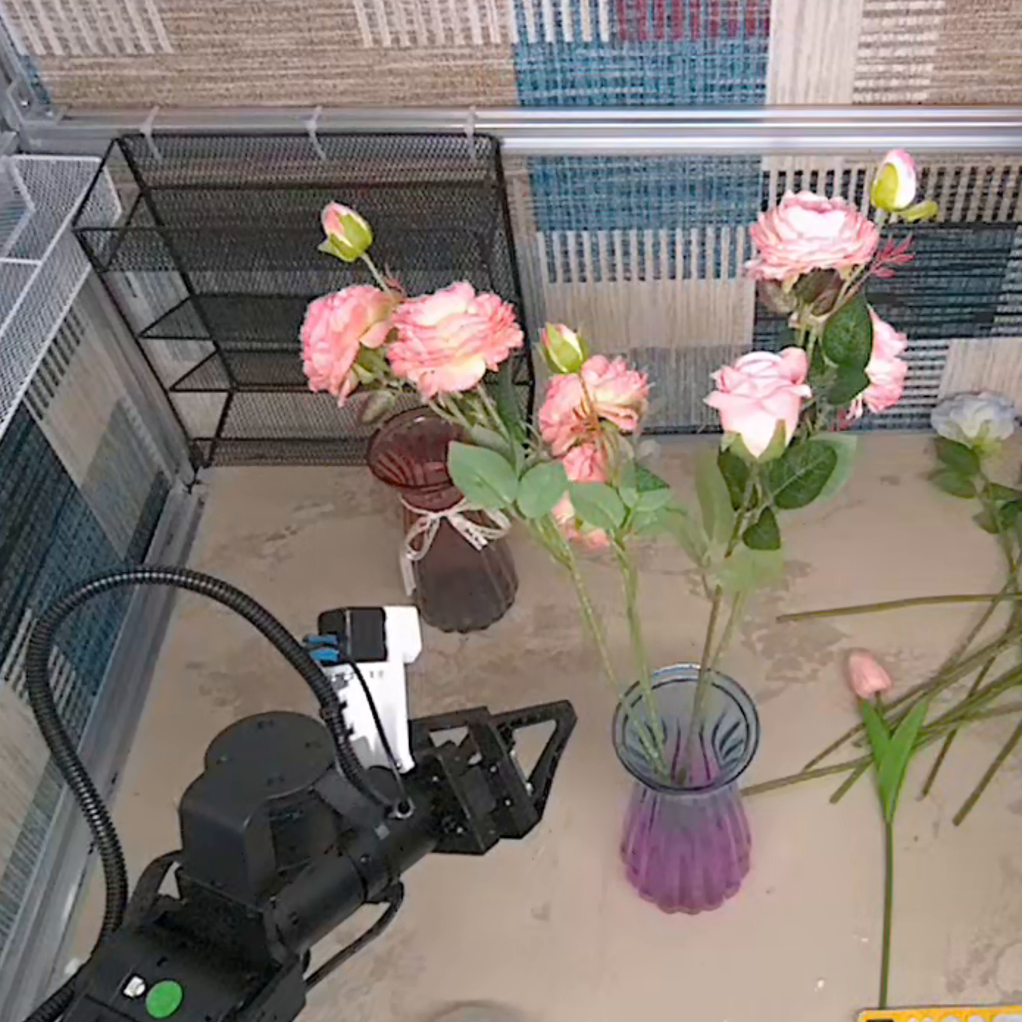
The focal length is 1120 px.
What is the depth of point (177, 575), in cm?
53.2
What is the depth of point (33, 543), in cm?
98.6
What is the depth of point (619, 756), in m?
0.743
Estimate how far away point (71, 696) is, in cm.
104.0
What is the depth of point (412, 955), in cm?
87.4
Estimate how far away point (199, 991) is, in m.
0.482
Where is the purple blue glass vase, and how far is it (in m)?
(693, 731), 0.801 m
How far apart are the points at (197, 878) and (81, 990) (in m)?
0.063
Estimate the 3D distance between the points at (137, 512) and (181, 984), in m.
0.815
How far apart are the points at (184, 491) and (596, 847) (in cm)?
66.0
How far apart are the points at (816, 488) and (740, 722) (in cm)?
19.7
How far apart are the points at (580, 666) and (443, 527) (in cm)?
19.4
